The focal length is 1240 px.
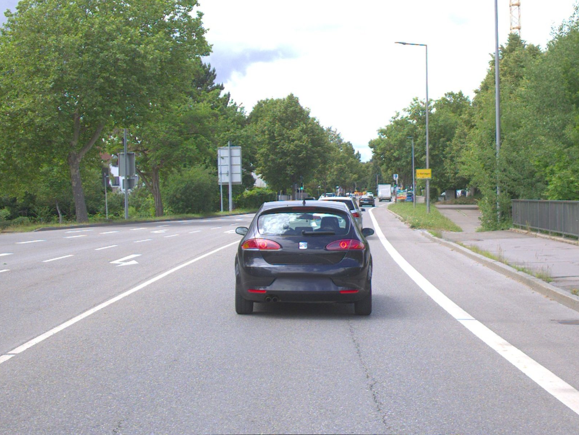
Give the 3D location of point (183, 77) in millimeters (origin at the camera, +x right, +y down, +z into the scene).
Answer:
(-6051, -7977, 70919)

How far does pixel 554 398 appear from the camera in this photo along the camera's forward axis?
925cm

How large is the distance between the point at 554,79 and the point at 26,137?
33148 millimetres

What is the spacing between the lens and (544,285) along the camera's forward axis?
64.9 feet

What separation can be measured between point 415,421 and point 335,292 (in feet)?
19.9

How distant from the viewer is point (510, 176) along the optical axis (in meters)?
42.7

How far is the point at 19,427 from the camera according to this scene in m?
8.07

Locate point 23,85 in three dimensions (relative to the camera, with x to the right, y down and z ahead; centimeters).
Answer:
(-1430, -702, 6670)

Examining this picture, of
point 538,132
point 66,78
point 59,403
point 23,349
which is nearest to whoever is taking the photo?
point 59,403

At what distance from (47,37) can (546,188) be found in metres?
29.0

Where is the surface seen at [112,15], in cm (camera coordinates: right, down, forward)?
(-905, -1024, 6349)

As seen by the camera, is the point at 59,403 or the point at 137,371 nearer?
the point at 59,403

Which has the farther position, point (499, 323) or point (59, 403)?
point (499, 323)

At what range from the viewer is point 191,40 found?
68.6m

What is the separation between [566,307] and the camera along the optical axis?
56.4 ft

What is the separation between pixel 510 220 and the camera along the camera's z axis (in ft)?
149

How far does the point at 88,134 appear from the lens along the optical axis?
67399mm

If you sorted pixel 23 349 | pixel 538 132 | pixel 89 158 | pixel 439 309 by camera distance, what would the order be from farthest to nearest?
pixel 89 158 → pixel 538 132 → pixel 439 309 → pixel 23 349

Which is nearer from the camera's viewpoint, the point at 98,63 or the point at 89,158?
the point at 98,63

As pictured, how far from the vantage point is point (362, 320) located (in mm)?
14926

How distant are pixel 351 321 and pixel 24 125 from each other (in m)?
51.4

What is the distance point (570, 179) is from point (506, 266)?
1452 centimetres

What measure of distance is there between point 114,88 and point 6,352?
53.6 metres
